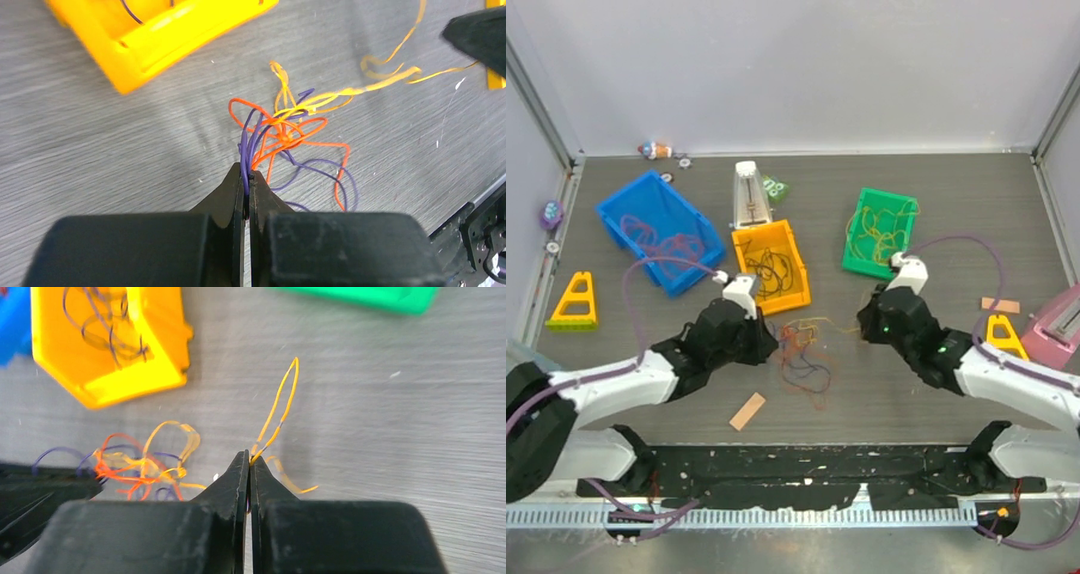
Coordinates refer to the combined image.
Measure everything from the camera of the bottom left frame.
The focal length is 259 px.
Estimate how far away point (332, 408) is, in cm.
20.9
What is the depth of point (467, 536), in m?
0.17
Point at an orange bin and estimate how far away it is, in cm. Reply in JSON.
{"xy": [138, 382], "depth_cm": 23.6}
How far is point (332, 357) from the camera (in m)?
0.21
